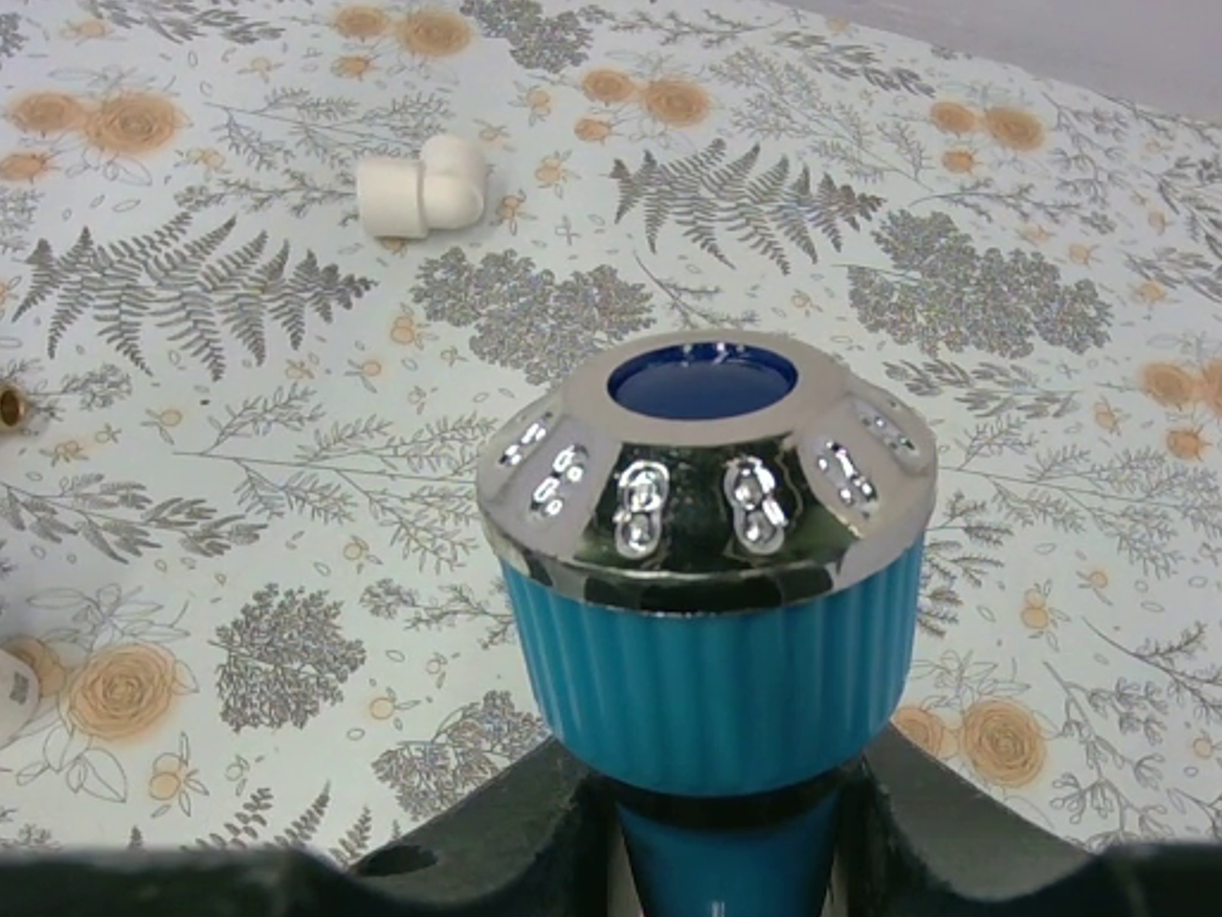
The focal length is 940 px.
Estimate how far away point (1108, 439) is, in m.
0.491
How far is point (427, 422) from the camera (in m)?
0.432
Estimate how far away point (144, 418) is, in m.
0.411
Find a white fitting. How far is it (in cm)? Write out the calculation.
Pixel: (408, 198)
Endpoints: (359, 204), (486, 172)
Apparent size = √((486 − 359)² + (204 − 172)²) = 131 px
Actual size ≈ 6.4 cm
Distance from the camera = focal length × actual size / apparent size = 940 × 6.4 / 131 = 45.9 cm
